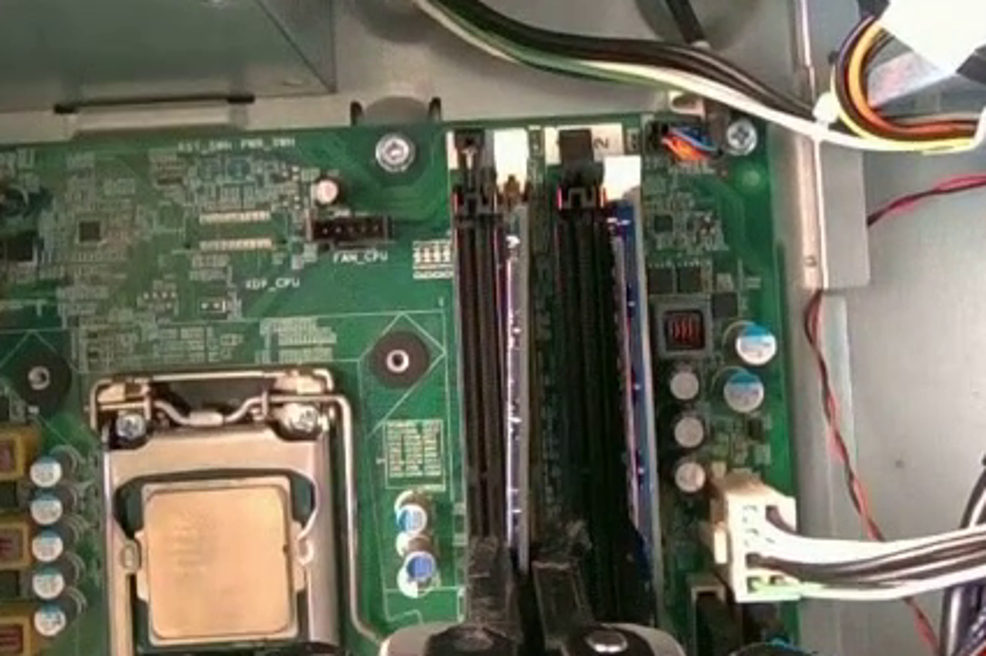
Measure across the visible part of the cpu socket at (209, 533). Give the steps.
Real size: about 4.6 cm
Endpoints: (106, 540), (335, 526)
Size in the image = sqrt((335 - 106)^2 + (540 - 526)^2) = 229 px
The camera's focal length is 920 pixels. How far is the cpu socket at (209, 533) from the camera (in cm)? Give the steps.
Distance from the camera = focal length * real size / size in the image = 920 * 4.6 / 229 = 18.5 cm
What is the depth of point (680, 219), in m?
0.194
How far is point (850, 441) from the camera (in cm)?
20.2
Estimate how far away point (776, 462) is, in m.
0.186
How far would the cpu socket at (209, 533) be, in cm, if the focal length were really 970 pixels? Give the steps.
Distance from the camera = focal length * real size / size in the image = 970 * 4.6 / 229 = 19.5 cm
